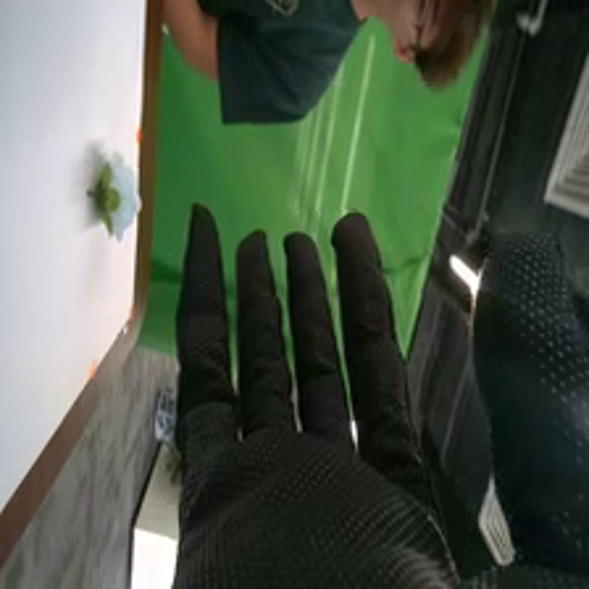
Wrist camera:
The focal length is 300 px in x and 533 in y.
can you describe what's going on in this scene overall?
a black-gloved hand reaches into view beside a white tabletop with a brown edge, where a small pale blue flower-like item is sitting. a person in a dark teal shirt is in front of a big green backdrop, and the whole view looks turned on its side.
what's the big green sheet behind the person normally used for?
it's normally used as a backdrop for filming or photos so the background can be swapped out.
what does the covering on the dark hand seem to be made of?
black dotted fabric
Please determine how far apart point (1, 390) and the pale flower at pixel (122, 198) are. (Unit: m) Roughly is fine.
0.12 m
